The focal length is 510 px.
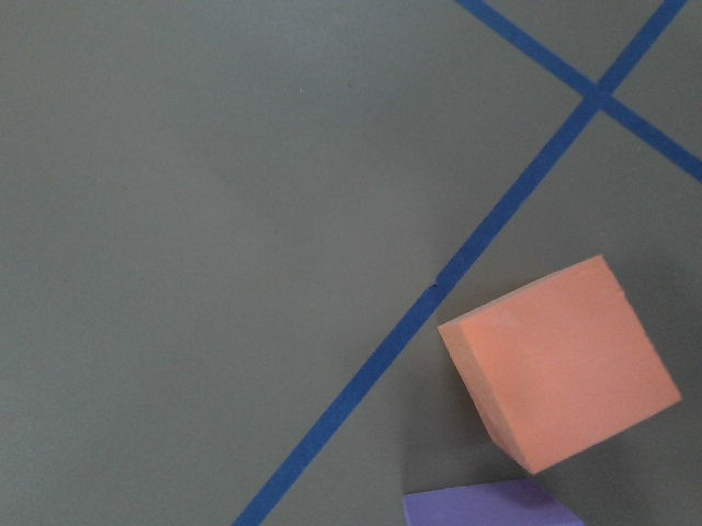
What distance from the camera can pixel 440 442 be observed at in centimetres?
24.6

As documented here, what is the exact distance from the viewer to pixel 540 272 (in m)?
0.256

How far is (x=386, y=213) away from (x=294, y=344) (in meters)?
0.082

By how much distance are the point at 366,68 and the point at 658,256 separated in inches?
7.05

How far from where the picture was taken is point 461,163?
26.5 cm

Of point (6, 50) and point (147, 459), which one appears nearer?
point (147, 459)

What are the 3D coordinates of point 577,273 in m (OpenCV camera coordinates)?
(0.087, 0.003, 0.195)

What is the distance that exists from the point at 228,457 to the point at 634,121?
269mm

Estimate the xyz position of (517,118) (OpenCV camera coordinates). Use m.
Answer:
(0.087, -0.077, 0.268)

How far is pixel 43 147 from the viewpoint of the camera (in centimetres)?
27.0

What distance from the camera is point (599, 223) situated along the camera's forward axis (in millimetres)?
259

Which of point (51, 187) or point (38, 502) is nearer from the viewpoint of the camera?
point (38, 502)

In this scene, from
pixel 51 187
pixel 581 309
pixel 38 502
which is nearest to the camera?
pixel 581 309

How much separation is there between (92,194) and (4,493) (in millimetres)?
153

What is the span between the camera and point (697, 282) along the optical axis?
254 mm

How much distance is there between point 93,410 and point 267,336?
92 mm

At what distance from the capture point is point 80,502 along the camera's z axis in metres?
0.244

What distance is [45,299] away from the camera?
0.259 m

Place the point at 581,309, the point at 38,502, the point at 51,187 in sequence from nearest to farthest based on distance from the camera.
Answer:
the point at 581,309 < the point at 38,502 < the point at 51,187

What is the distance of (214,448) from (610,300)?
0.189 meters

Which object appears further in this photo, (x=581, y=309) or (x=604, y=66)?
(x=604, y=66)

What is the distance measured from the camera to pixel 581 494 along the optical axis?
24.1 cm

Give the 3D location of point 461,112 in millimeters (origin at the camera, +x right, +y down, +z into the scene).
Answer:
(58, -81, 269)
